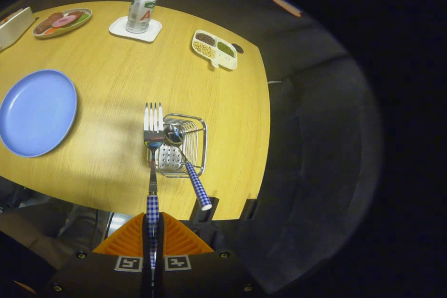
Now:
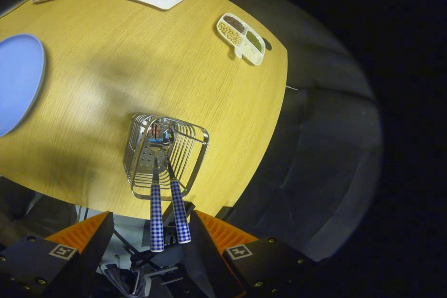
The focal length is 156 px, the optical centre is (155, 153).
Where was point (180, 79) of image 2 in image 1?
[177, 96]
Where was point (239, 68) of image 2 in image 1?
[220, 76]
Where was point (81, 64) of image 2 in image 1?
[102, 94]
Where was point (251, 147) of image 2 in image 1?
[254, 140]
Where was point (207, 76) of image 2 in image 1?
[197, 89]
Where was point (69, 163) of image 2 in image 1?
[104, 172]
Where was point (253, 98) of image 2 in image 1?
[240, 98]
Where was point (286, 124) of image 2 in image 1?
[280, 114]
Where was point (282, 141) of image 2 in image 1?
[282, 129]
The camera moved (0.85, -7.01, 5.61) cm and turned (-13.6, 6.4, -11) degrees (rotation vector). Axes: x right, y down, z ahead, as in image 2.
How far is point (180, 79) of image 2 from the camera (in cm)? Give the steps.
Same point in image 1: (177, 96)
Lens distortion: too large to triangulate
Estimated depth ≈ 24.2 cm
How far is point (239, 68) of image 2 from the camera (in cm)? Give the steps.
Same point in image 1: (220, 76)
Lens distortion: too large to triangulate
Estimated depth ≈ 26.1 cm
